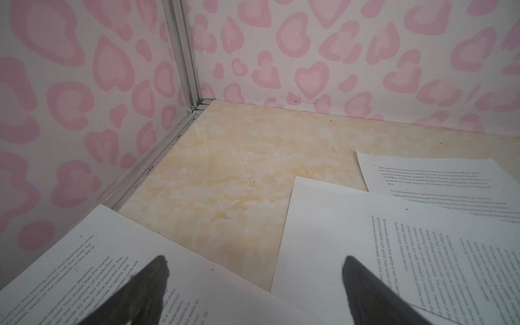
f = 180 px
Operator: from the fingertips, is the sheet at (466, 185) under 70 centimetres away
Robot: yep
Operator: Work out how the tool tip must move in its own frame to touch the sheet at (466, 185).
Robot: 30.7 centimetres to the right, 5.6 centimetres down, 15.3 centimetres forward
